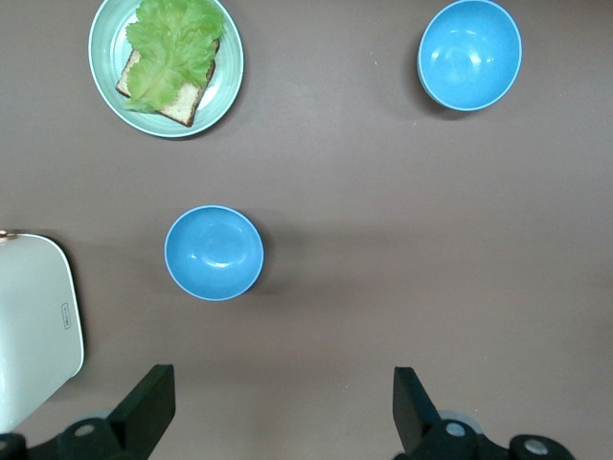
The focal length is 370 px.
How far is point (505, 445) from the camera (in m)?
0.624
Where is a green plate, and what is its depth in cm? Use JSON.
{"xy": [109, 47], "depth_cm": 48.6}
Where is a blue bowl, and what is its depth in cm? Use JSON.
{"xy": [469, 57], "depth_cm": 50.8}
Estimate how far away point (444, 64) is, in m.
0.510
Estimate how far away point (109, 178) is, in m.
0.531
